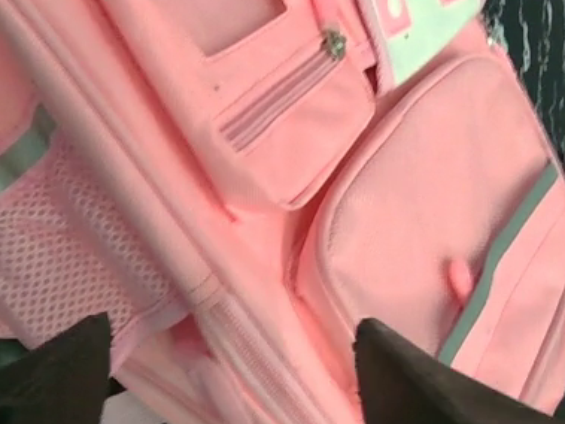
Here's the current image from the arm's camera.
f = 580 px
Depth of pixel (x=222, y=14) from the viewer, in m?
The camera is 0.211 m from pixel (x=222, y=14).
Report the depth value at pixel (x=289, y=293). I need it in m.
The depth is 0.212 m.
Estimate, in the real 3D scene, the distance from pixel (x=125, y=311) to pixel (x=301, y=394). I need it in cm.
Just about 6.7 cm.
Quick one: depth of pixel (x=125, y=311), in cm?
It's about 19.4 cm away.
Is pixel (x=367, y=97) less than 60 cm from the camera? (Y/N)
Y
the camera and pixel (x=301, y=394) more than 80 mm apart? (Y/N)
Y
